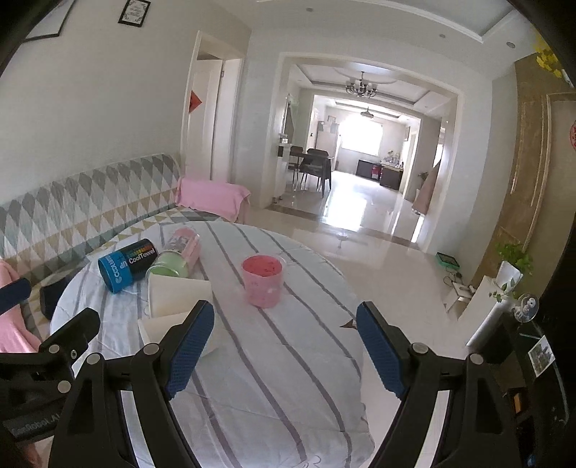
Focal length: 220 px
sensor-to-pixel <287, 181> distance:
3.95m.
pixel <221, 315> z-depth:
0.31m.
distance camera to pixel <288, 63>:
2.17m.
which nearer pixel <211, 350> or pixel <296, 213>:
Pixel <211, 350>.
